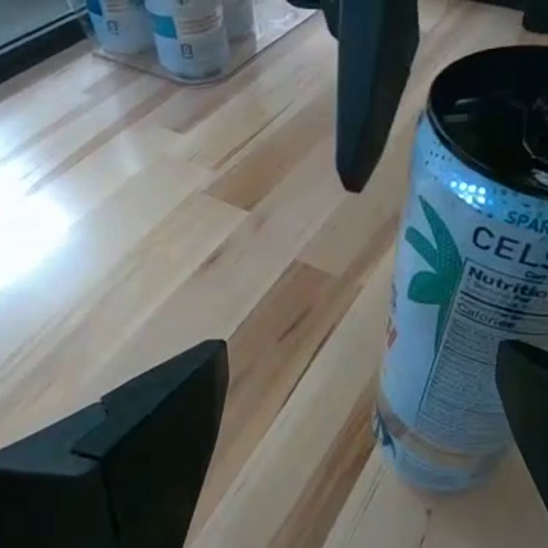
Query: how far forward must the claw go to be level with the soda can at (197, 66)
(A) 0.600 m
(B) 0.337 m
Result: B
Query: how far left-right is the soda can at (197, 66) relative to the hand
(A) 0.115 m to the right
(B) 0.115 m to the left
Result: B
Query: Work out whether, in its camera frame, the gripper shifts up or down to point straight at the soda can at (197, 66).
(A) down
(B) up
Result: B
